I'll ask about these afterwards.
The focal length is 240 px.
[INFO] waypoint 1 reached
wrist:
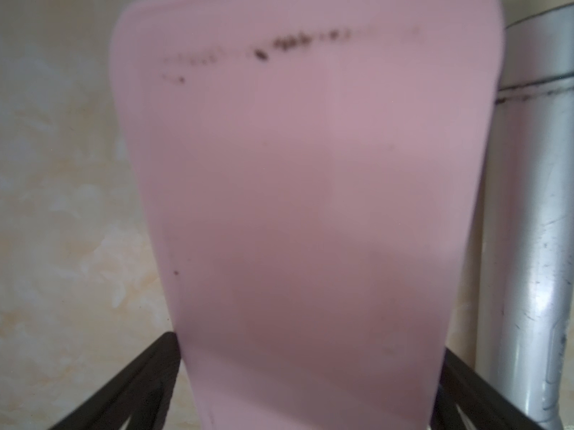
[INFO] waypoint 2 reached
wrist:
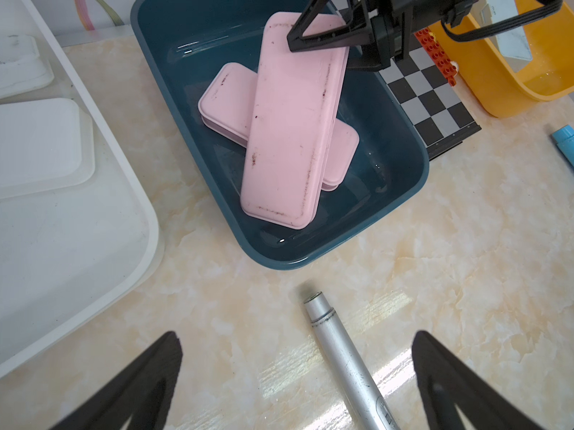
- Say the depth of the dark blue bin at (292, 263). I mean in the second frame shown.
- Roughly 22.7 centimeters.
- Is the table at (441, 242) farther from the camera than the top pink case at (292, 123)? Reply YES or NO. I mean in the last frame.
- YES.
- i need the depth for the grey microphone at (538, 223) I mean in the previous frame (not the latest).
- Roughly 9.2 centimeters.
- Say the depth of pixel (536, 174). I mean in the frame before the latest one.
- Roughly 8.7 centimeters.
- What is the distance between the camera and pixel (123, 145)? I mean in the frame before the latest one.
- Roughly 12.6 centimeters.
